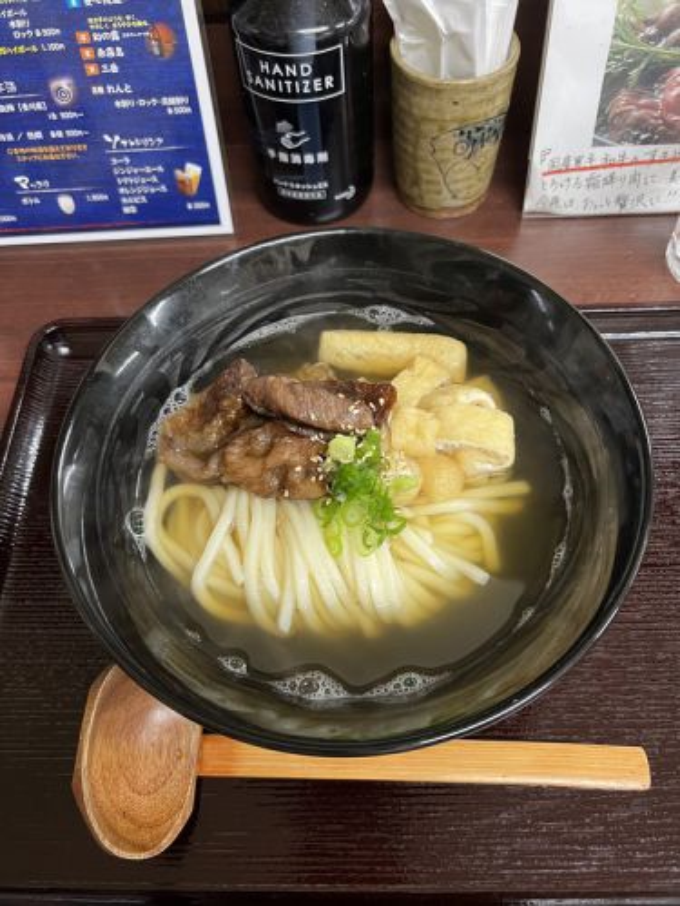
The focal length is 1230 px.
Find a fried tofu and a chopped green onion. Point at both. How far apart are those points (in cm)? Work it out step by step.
Fried tofu: pixel (390, 352), depth ≈ 54.4 cm
Chopped green onion: pixel (358, 495), depth ≈ 48.7 cm
Offset across the image ≈ 6.3 cm
Depth offset = 54.4 - 48.7 = 5.7 cm
Total distance = √(offset across the image² + depth offset²) = √(6.3² + 5.7²) = 8.5 cm
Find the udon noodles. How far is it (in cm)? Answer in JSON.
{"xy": [292, 533], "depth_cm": 51.9}
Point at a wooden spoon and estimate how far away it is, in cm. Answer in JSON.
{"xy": [176, 749], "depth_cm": 46.3}
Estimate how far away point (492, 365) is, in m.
0.538
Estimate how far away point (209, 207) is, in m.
0.631
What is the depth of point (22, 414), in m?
0.556
